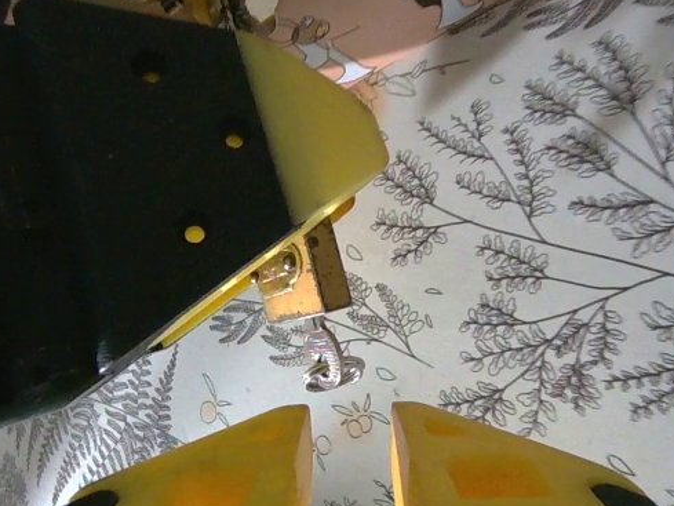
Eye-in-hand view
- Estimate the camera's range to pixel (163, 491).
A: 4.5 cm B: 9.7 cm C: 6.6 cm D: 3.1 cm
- C
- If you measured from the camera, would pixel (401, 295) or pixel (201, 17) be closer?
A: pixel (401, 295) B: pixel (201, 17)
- B
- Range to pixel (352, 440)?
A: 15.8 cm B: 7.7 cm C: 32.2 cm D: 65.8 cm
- A
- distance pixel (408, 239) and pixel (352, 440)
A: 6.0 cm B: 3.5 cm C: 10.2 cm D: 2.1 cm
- A
